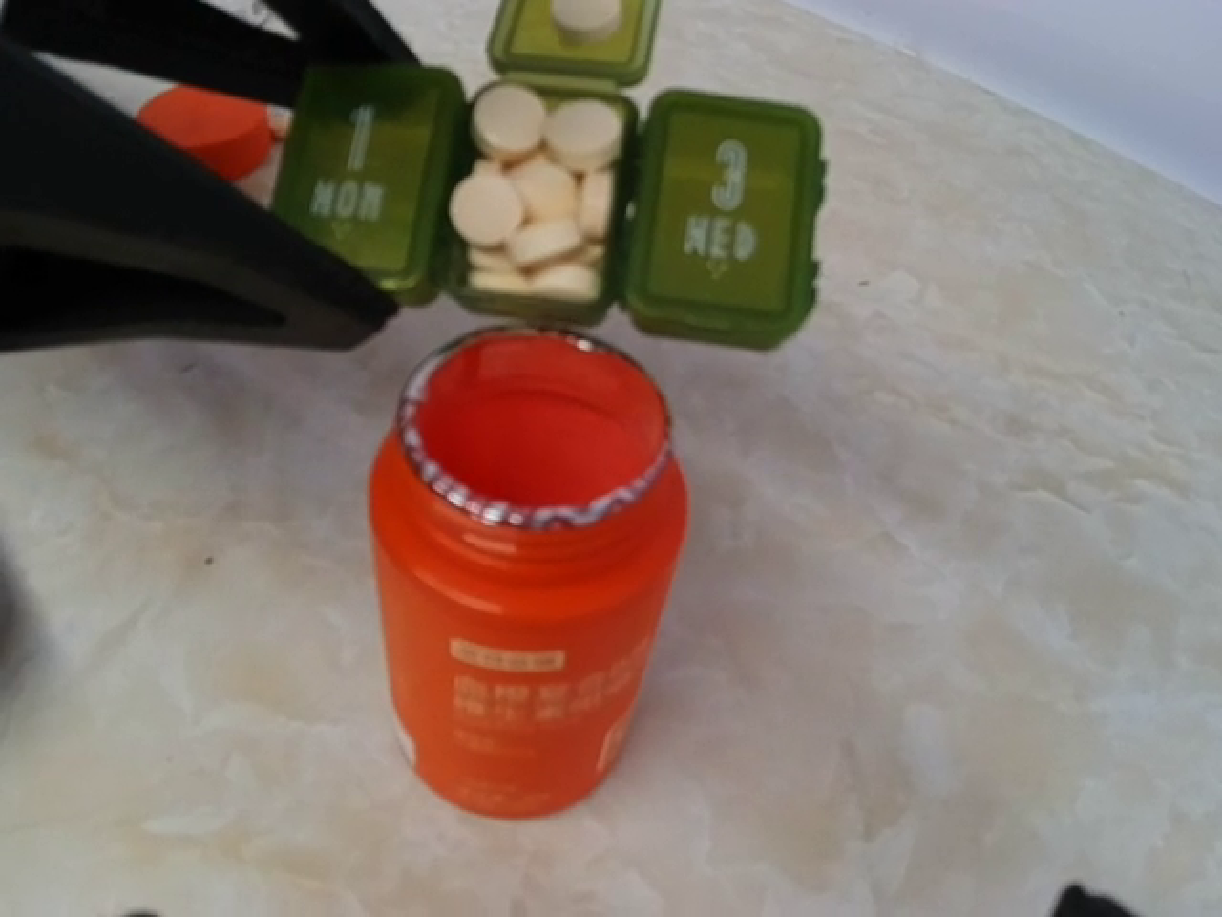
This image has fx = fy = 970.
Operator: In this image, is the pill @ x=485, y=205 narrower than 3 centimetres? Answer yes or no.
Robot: Yes
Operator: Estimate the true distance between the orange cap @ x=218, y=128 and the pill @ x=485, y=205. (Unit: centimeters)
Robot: 24.3
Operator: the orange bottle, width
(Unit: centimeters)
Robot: 4.8
